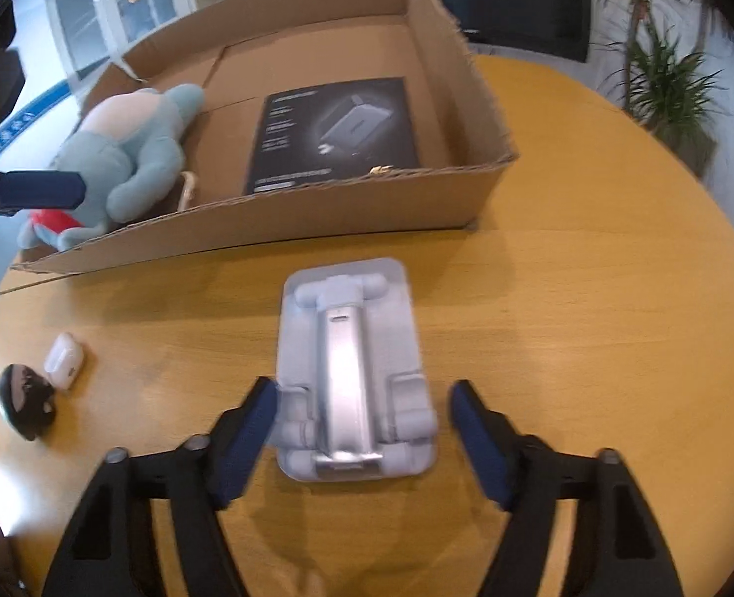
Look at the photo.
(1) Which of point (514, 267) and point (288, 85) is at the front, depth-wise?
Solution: point (514, 267)
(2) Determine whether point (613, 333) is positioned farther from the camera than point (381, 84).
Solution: nope
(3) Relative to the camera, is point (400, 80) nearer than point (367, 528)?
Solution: nope
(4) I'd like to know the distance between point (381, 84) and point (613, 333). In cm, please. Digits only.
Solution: 21.3
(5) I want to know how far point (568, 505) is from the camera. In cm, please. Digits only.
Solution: 9.6
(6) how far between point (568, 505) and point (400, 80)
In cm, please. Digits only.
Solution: 26.4
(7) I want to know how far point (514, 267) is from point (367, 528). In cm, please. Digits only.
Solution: 15.9
